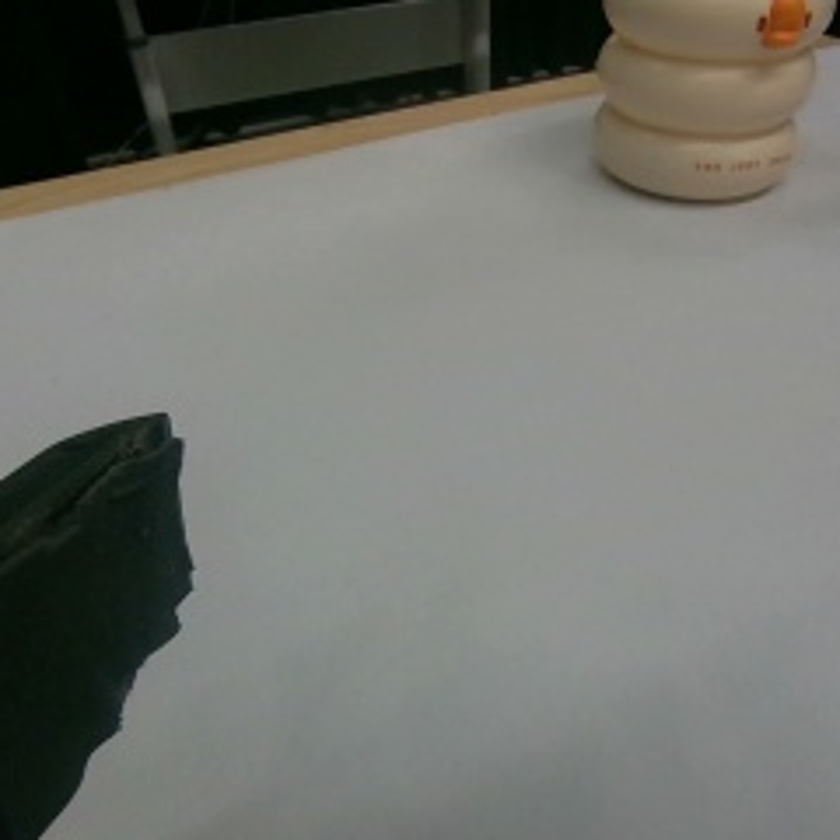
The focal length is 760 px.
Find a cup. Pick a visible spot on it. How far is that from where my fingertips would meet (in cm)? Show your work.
Where the fingertips would meet: at (551, 470), depth ≈ 11.4 cm
Cup: at (705, 106), depth ≈ 33.8 cm
Forward = object depth - fingertip depth = 33.8 - 11.4 = 22.4 cm
Right of the fingertips ≈ 8.8 cm
Down from the fingertips ≈ -14.7 cm
Total distance = √(forward² + right² + down²) = √(22.4² + 8.8² + (-14.7)²) = 28.2 cm
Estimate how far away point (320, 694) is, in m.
0.176
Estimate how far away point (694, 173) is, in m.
0.356
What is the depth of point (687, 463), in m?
0.233
